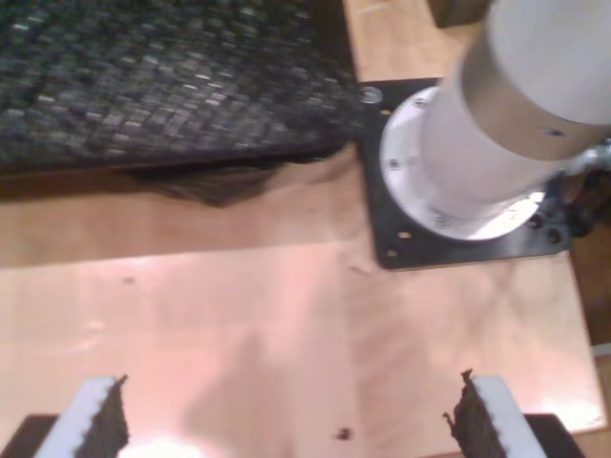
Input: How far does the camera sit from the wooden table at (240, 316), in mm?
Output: 387mm
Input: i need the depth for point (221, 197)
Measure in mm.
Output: 392mm
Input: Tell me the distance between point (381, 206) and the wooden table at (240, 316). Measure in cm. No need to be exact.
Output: 13cm
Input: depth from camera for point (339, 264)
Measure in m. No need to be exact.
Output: 0.41m
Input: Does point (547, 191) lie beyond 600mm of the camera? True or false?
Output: False
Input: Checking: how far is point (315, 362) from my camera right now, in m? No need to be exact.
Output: 0.38m
